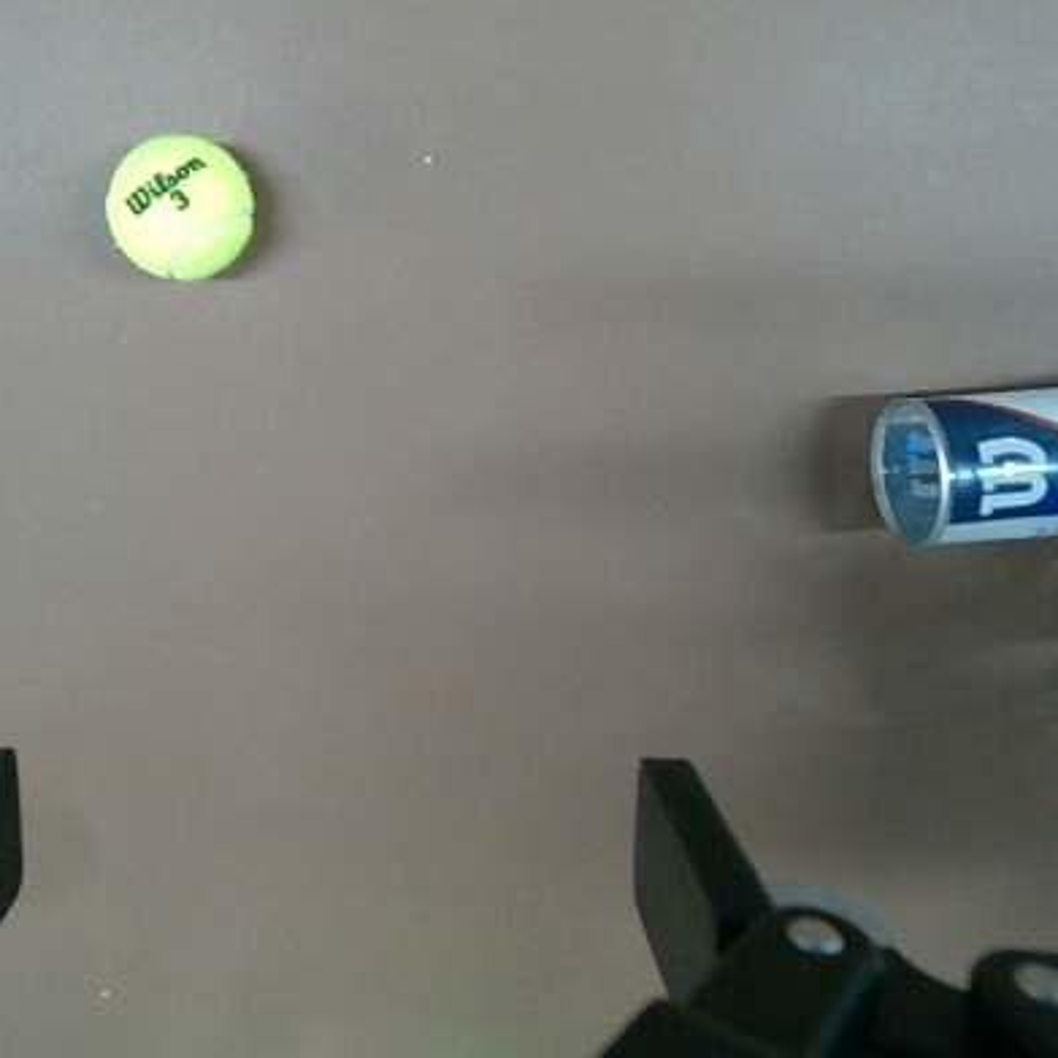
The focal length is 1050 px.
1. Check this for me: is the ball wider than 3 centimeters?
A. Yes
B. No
A. Yes
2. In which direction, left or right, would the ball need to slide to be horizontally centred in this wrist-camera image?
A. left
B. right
B. right
